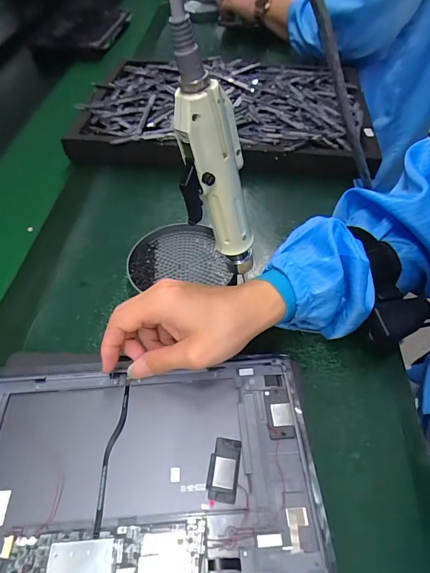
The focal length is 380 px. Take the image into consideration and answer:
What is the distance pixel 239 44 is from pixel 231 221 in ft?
2.440

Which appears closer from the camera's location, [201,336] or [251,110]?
[201,336]

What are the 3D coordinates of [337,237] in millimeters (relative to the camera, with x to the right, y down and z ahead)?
(99, -39, 304)

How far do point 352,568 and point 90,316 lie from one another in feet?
0.962

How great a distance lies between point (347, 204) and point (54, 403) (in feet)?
1.028

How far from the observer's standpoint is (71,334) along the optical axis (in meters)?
0.362

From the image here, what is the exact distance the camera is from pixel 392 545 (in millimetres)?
255

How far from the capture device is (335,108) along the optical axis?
0.556 m

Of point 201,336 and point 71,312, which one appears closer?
point 201,336

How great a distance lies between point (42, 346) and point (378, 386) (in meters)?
0.303

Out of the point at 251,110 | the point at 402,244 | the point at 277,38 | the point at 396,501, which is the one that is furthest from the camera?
the point at 277,38

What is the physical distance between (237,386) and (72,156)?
40.2cm

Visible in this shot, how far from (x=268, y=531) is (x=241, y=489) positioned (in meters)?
0.029

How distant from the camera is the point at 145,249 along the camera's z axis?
41.8 centimetres

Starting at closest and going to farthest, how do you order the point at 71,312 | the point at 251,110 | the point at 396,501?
the point at 396,501
the point at 71,312
the point at 251,110

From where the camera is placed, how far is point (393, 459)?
0.930 ft

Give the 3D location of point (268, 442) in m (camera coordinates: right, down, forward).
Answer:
(0.039, 0.112, 0.271)

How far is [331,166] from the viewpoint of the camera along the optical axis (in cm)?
50.4

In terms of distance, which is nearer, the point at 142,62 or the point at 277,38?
the point at 142,62

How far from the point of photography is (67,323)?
37.1 cm

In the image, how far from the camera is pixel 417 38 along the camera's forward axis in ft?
2.239

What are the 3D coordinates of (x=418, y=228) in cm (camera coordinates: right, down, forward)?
(17.4, -5.0, 32.3)

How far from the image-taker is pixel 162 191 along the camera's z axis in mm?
497
